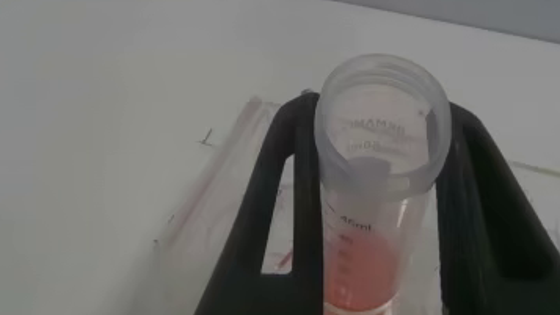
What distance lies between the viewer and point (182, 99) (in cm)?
33.3

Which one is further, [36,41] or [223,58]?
[36,41]

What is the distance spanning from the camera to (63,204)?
28.9 centimetres

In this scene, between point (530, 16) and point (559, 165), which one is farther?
point (530, 16)

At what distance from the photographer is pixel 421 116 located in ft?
0.358

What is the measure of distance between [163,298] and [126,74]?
6.73 inches

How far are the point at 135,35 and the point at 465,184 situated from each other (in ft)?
1.093

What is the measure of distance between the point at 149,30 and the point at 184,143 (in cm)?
11.9

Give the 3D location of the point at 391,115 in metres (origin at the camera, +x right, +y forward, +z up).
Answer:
(0.025, 0.113, 0.010)

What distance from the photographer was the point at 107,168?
0.302 metres

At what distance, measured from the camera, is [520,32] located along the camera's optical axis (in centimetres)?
32.8

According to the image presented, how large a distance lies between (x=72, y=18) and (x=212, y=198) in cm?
21.6

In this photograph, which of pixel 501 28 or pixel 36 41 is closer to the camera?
pixel 501 28

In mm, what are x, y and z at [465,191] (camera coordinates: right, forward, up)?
(35, 93, -7)

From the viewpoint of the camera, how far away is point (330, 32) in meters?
0.354

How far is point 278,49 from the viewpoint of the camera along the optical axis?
1.158ft

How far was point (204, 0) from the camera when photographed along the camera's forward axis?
1.285ft
